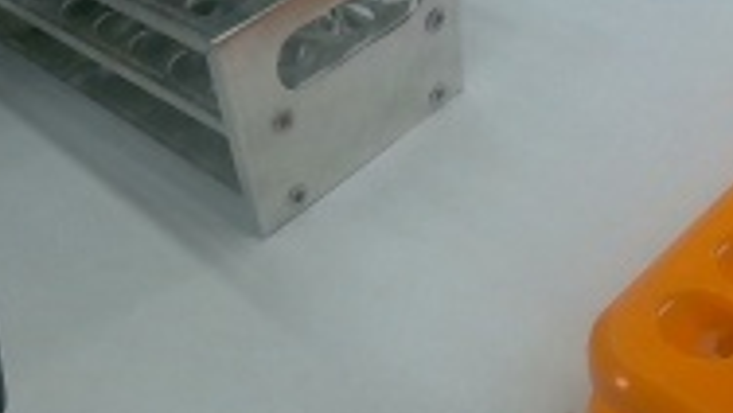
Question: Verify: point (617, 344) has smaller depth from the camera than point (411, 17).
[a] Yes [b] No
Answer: [a] Yes

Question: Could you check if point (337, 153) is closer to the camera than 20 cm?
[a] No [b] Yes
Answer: [a] No

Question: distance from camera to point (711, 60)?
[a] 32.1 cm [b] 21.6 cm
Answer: [a] 32.1 cm

